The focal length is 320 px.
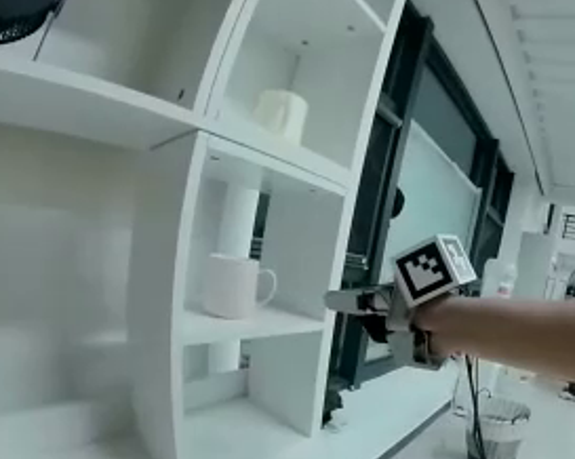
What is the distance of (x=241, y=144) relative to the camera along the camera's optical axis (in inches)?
17.95

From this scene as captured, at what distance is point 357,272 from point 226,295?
1186mm

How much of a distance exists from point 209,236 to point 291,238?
0.715 ft

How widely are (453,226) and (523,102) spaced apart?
126.5 centimetres

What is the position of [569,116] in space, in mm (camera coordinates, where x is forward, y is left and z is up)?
(2276, -2481, 1292)

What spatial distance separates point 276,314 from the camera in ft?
1.916

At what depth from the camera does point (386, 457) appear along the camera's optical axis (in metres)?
1.402

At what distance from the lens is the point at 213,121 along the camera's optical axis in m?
0.424

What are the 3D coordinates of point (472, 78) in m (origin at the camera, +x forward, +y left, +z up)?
(2.175, -1.292, 1.252)

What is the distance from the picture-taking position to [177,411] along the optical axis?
0.403 m

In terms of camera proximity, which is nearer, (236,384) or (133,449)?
(133,449)

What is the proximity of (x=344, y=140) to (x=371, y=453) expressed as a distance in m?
1.450

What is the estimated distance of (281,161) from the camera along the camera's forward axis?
1.639ft

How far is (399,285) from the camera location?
1.137 ft

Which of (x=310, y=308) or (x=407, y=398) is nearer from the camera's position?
(x=310, y=308)

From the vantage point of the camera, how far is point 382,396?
62.59 inches

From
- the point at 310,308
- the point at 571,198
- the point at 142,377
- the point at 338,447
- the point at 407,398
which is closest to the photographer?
the point at 142,377

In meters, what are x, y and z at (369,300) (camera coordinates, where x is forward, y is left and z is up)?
(0.386, -0.100, -0.087)

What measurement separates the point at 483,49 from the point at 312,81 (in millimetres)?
1860

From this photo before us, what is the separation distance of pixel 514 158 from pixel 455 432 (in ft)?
10.316

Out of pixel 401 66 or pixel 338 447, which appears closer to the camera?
pixel 338 447

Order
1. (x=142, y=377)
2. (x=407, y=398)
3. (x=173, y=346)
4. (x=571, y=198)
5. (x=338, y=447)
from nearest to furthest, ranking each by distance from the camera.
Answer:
(x=173, y=346), (x=142, y=377), (x=338, y=447), (x=407, y=398), (x=571, y=198)

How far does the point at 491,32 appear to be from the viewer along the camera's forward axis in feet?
5.506
